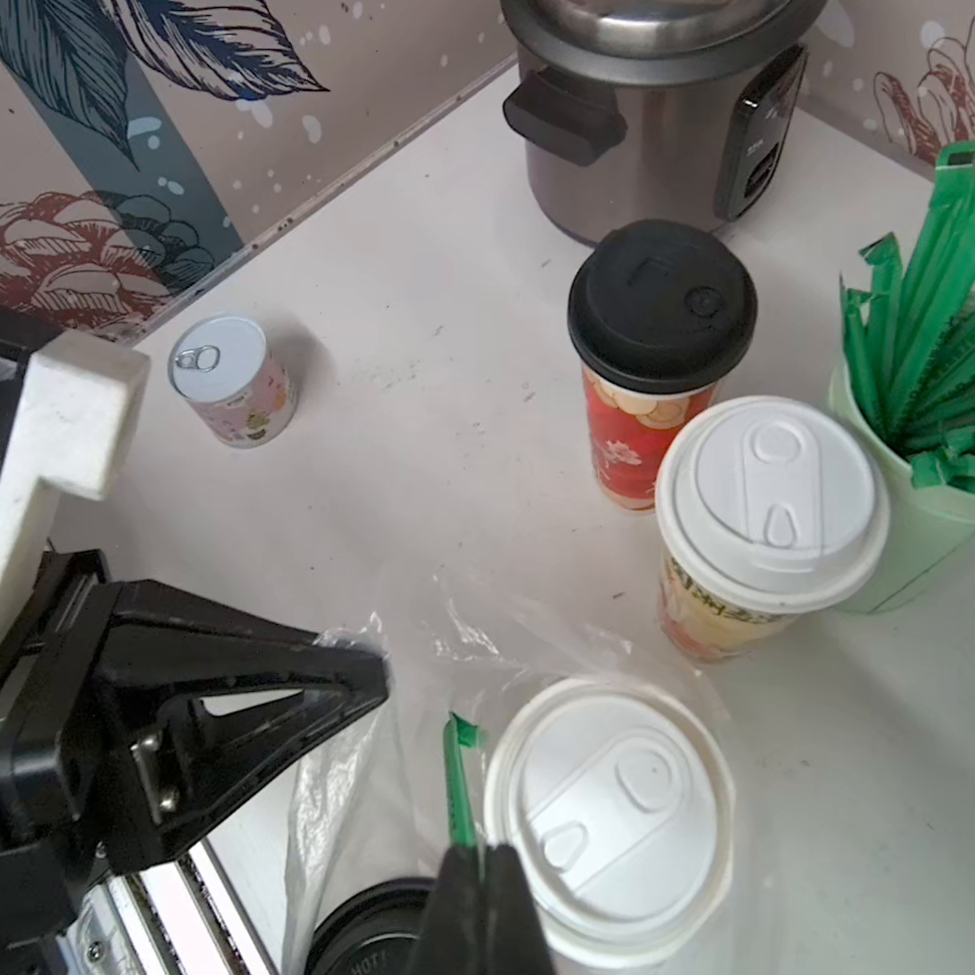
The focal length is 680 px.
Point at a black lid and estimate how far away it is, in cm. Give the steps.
Position in the image: (662, 307)
Opposite edges: (637, 391), (687, 226)
Apparent size = √((687 − 637)² + (391 − 226)²) = 172 px
Real size ≈ 8.1 cm
Depth = focal length × real size / apparent size = 680 × 8.1 / 172 = 32.0 cm
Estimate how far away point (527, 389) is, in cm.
51.8
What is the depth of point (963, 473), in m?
0.251
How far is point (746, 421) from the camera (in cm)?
28.2
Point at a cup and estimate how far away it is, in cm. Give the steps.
Position in the image: (769, 478)
Opposite edges: (659, 529), (888, 526)
Apparent size = √((888 − 659)² + (529 − 526)²) = 229 px
Real size ≈ 8.7 cm
Depth = focal length × real size / apparent size = 680 × 8.7 / 229 = 25.8 cm
